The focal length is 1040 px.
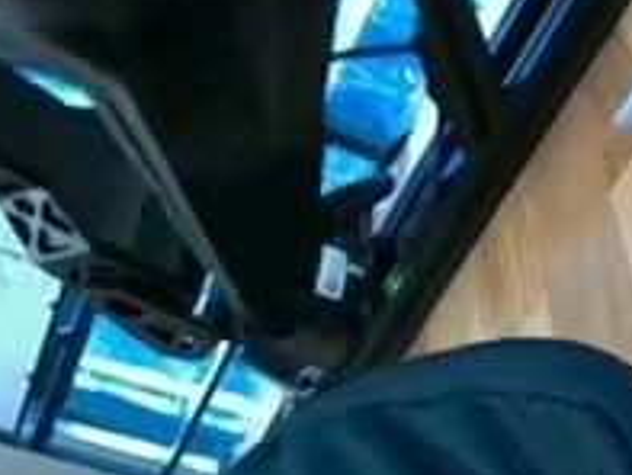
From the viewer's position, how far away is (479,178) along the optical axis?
0.477 m

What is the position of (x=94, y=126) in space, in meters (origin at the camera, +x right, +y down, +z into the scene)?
(-0.088, -0.045, 0.476)

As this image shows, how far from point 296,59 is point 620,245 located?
0.195m

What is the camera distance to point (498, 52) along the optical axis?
1.519 ft

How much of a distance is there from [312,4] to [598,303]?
0.201 meters

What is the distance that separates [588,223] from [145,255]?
194mm

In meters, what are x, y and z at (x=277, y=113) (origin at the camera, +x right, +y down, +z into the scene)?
(-0.006, -0.023, 0.210)

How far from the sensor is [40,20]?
19.8 centimetres

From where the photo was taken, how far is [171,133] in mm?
208

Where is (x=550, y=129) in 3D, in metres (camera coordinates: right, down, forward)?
(0.108, -0.050, 0.473)

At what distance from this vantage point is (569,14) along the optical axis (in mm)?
440

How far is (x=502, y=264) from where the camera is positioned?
1.540ft

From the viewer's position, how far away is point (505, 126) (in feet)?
1.514

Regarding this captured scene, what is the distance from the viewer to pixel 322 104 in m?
0.214

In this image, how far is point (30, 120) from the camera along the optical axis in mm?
455
